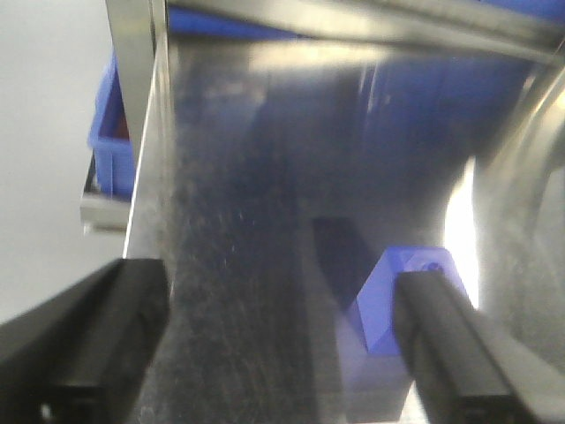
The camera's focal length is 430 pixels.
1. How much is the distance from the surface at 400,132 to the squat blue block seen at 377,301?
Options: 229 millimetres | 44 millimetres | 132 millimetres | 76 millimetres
229 millimetres
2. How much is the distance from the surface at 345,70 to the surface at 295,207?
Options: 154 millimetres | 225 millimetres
225 millimetres
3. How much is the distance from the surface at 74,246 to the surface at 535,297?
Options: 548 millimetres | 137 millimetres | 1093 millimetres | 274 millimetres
1093 millimetres
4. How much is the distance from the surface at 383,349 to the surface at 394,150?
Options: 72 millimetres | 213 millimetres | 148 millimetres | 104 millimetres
213 millimetres
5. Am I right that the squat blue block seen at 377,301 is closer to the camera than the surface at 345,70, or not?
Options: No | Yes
Yes
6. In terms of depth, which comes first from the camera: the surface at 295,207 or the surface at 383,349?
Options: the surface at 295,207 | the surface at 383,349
the surface at 383,349
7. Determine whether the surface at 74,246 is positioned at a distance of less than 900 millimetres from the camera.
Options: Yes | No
No
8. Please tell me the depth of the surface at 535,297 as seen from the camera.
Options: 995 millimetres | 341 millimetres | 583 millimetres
341 millimetres
